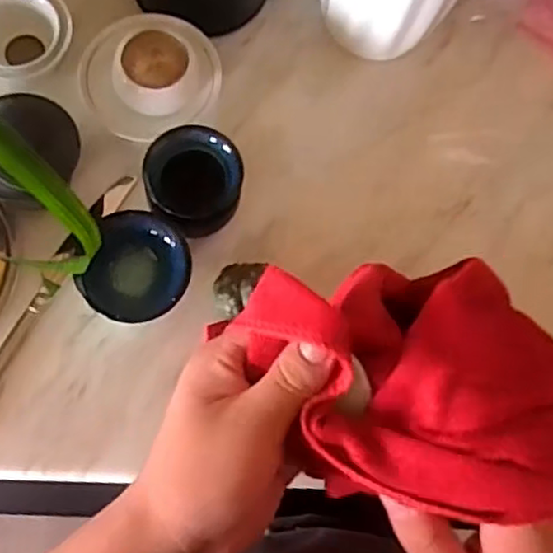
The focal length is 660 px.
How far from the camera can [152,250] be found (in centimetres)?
40.0

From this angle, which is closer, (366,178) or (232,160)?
(232,160)

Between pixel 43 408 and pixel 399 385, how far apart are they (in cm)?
24.4

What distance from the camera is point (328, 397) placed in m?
0.268

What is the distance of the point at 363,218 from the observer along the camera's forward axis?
1.511 ft

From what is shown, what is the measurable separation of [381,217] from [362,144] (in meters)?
0.054

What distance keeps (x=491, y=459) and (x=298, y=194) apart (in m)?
0.250

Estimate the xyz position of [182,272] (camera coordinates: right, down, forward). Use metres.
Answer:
(-0.057, -0.003, 0.394)

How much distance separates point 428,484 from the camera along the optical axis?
254mm

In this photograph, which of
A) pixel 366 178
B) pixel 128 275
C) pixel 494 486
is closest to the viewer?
pixel 494 486

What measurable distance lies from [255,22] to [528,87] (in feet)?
0.663

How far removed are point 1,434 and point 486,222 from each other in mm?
347

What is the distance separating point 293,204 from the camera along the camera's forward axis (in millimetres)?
456

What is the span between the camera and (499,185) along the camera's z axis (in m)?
0.470

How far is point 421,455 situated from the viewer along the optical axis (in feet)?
0.842

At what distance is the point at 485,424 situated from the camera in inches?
10.12

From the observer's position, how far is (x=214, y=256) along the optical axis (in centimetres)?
43.5

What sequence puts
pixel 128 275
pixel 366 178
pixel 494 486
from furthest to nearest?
pixel 366 178 → pixel 128 275 → pixel 494 486

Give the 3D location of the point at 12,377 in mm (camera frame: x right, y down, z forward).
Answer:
(-169, 65, 409)

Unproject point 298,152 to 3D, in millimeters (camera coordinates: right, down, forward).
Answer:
(15, -87, 461)

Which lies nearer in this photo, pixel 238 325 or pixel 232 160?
pixel 238 325

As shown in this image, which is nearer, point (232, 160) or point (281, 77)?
point (232, 160)

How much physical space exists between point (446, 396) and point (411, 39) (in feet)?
0.929
